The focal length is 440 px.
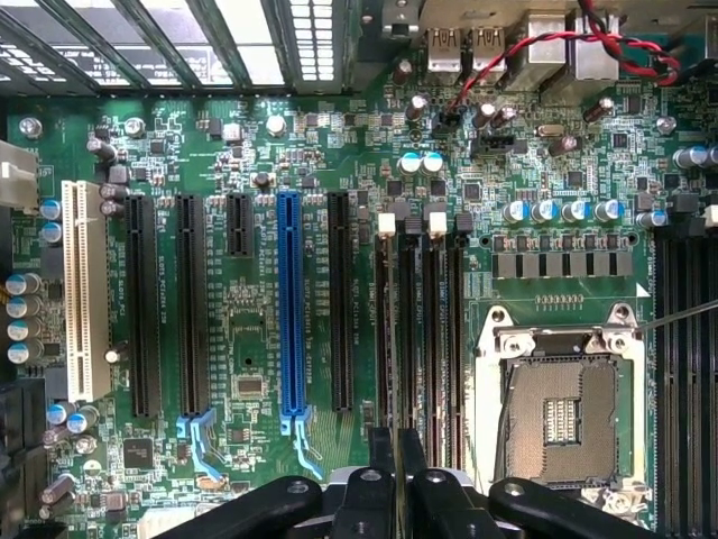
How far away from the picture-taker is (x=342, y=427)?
0.620 ft

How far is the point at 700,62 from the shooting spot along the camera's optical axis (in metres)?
0.171

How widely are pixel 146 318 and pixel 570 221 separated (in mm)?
185

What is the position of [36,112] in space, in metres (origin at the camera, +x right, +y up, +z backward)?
(-0.133, 0.067, -0.180)

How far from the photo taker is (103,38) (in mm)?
140

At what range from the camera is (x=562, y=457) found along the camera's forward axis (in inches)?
7.55

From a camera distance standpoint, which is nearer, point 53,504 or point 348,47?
point 348,47

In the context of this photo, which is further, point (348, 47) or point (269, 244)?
point (269, 244)

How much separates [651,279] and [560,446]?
0.276 ft

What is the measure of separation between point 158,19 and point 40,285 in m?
0.118

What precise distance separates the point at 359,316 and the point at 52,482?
14.6 centimetres

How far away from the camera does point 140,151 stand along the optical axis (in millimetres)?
183

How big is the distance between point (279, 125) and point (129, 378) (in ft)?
0.400

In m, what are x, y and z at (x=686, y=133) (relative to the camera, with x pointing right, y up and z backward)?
(0.146, 0.063, -0.194)

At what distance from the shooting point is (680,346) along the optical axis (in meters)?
0.194

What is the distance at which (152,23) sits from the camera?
132 mm

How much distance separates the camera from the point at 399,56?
0.600ft

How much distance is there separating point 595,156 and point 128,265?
8.02 inches

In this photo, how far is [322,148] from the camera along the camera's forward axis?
187 millimetres

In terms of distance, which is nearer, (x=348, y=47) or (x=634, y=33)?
(x=348, y=47)

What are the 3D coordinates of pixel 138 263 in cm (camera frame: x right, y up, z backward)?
(-9.0, 0.5, -17.9)
